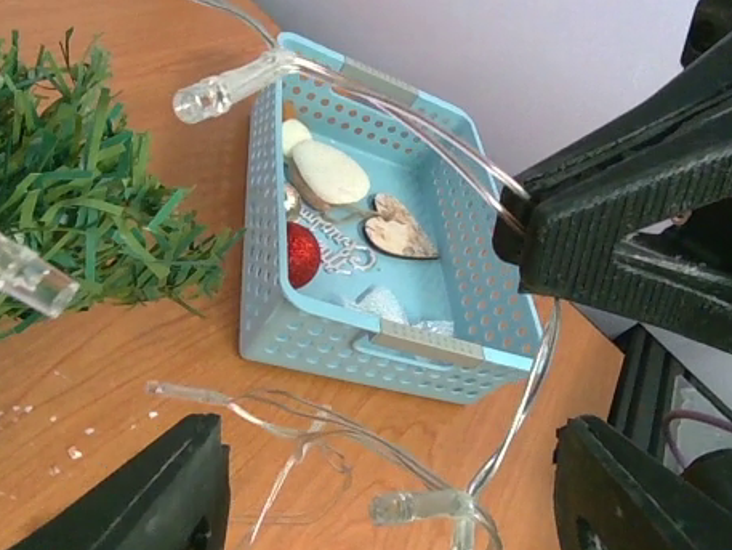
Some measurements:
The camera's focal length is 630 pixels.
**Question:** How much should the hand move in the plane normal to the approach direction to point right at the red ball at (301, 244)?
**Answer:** Left by 6.2 centimetres, then down by 12.2 centimetres.

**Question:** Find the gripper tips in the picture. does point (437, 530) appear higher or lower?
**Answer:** Lower.

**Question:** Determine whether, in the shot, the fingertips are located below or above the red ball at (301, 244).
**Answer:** Below.

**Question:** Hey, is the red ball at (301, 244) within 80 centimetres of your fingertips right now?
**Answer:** Yep.

